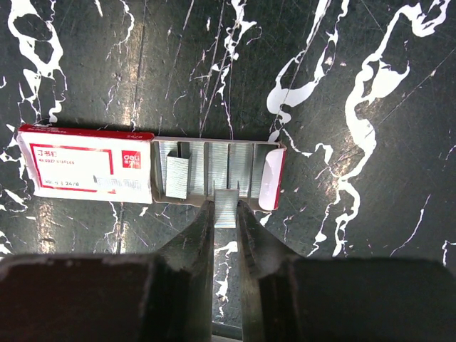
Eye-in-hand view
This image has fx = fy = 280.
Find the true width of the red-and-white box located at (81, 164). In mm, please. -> 40 millimeters
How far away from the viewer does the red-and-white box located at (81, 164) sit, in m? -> 0.149 meters
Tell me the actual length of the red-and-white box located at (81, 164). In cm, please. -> 6.6 centimeters
